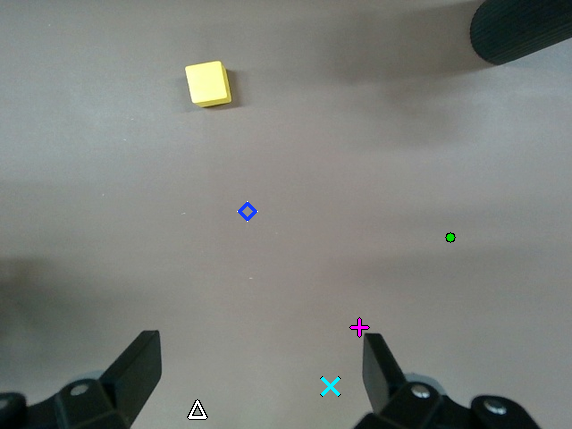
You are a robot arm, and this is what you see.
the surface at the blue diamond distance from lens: 552 mm
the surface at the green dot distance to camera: 557 mm
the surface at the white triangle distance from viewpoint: 631 mm
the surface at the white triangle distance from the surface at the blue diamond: 387 mm
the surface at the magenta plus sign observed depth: 591 mm
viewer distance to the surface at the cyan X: 617 mm
